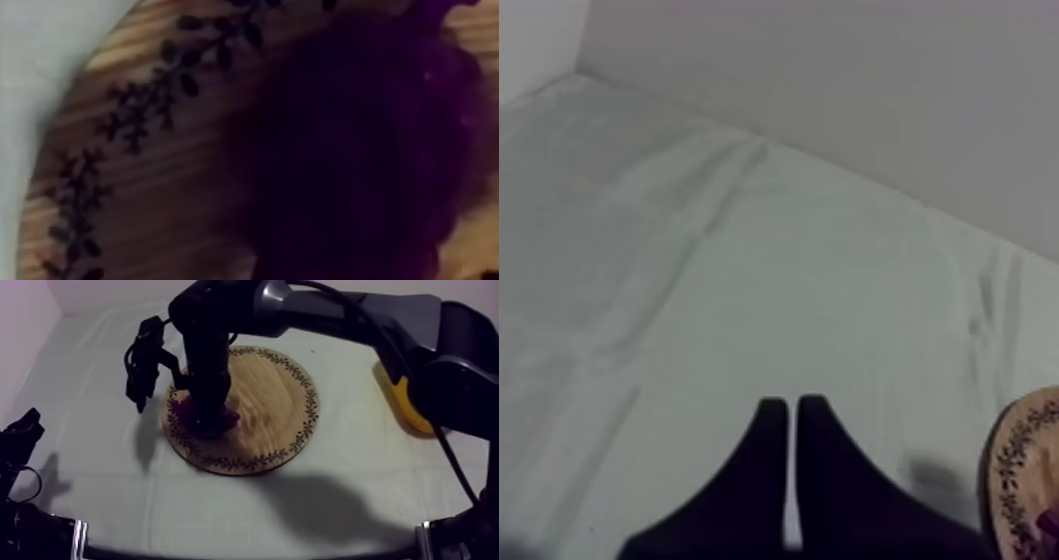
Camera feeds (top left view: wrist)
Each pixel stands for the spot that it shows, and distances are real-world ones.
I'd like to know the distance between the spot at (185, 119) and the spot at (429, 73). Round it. approx. 0.08 meters
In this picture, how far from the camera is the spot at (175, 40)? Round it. approx. 0.17 meters
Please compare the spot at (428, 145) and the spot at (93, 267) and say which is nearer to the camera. the spot at (428, 145)
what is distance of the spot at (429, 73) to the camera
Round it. approx. 0.14 meters
